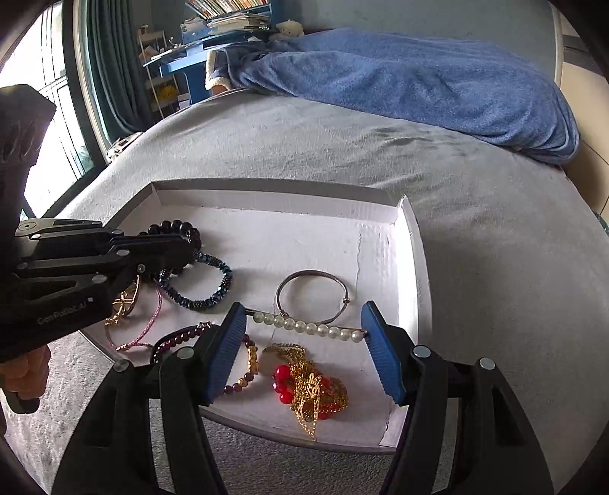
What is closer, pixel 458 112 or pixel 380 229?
pixel 380 229

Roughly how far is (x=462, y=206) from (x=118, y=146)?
1861 millimetres

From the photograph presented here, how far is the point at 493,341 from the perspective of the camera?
124 mm

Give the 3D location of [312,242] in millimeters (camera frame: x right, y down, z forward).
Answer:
(9, -6, 200)

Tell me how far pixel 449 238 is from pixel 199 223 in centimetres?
25.8

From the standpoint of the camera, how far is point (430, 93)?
0.494 meters

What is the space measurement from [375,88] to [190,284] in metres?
0.715

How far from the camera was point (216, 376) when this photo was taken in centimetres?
7.2

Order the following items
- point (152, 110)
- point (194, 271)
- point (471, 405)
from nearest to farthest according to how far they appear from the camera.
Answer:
point (471, 405), point (194, 271), point (152, 110)

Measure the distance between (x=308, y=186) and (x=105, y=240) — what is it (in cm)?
17.1

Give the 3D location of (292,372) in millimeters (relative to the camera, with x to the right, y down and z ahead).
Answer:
(-5, 69, 119)

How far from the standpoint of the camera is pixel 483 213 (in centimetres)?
23.0

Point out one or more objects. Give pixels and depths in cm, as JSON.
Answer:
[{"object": "grey fuzzy bedcover", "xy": [475, 236], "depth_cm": 20.3}]

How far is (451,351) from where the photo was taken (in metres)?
0.127

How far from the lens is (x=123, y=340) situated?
0.452ft

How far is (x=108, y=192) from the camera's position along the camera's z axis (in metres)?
0.308

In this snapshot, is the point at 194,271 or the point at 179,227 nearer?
the point at 194,271

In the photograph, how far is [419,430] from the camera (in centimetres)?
4.0
